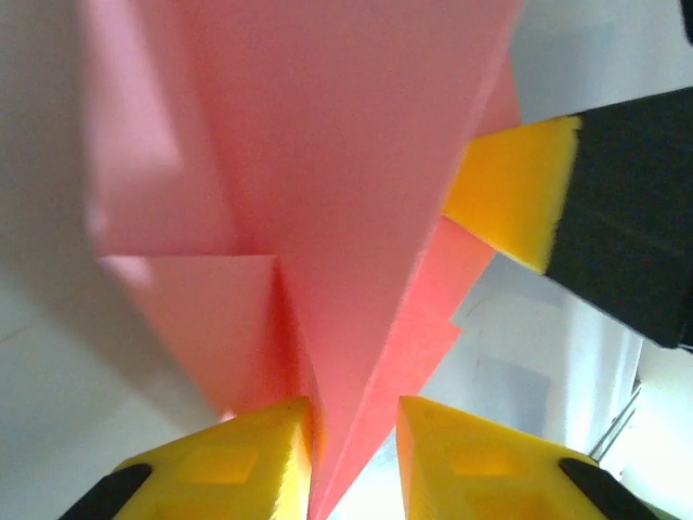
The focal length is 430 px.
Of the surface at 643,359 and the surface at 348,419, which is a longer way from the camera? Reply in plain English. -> Between the surface at 643,359 and the surface at 348,419, the more distant from the lens is the surface at 643,359.
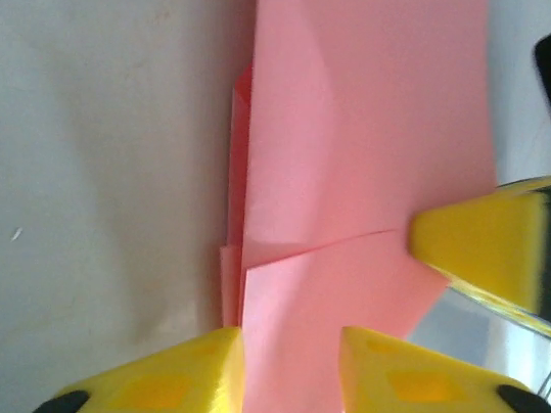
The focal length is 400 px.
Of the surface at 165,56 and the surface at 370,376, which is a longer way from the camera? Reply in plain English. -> Between the surface at 165,56 and the surface at 370,376, the more distant from the lens is the surface at 165,56.
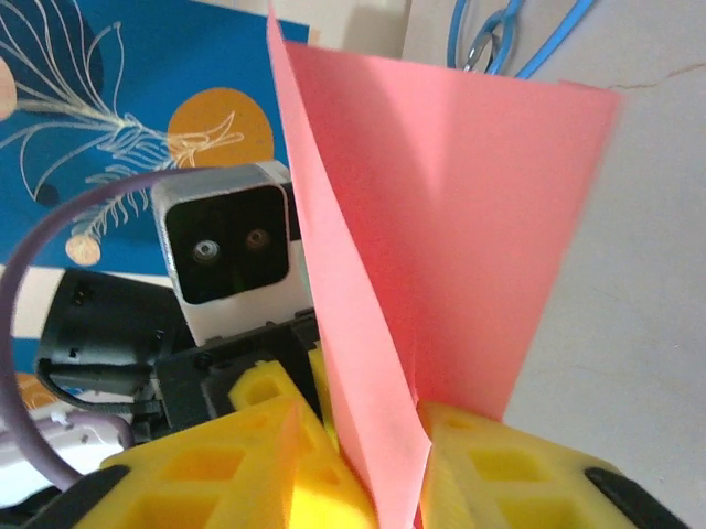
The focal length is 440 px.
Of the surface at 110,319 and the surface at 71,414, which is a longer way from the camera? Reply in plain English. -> Between the surface at 110,319 and the surface at 71,414, the more distant from the lens is the surface at 71,414.
